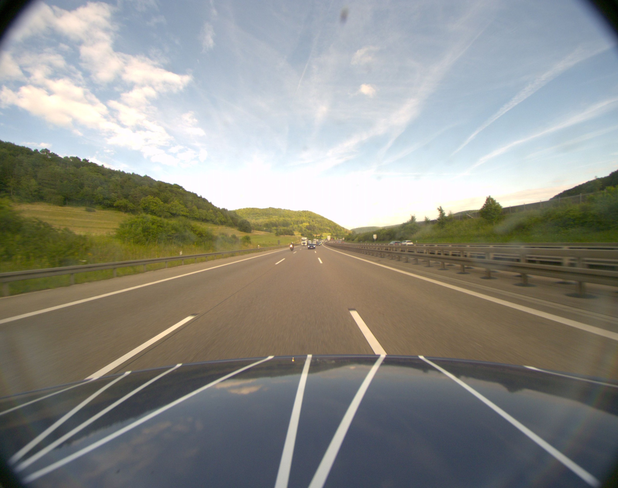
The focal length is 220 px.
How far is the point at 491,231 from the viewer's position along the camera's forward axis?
1636 inches

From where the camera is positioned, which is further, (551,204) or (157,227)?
(551,204)

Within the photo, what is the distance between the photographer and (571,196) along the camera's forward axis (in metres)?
34.7

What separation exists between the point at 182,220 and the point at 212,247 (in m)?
5.52

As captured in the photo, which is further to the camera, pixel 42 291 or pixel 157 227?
pixel 157 227

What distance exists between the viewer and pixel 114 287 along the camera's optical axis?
8812 mm

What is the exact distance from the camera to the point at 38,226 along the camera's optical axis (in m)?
14.7

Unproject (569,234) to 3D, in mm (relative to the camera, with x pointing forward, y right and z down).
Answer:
(29464, 35134, -1587)

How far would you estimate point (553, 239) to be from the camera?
30.5 m

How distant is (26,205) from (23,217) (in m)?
0.78

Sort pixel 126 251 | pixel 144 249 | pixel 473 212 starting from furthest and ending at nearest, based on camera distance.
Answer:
pixel 473 212
pixel 144 249
pixel 126 251

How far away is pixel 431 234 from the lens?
194 feet

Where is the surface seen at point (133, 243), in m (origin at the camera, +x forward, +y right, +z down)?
(20.71, -16.83, -0.29)

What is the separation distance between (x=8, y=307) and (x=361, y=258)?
20088 millimetres

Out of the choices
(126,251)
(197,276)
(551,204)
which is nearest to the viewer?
(197,276)

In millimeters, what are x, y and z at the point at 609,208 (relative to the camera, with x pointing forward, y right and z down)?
(26513, 36571, -4620)

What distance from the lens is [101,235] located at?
66.8 ft

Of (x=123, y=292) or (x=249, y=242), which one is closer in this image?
(x=123, y=292)

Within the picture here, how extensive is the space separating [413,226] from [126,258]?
72845 mm

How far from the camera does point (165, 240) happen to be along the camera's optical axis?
24497 mm

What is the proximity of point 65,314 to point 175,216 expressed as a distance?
1137 inches

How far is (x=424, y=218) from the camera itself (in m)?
68.5

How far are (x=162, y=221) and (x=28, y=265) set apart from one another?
45.6 feet
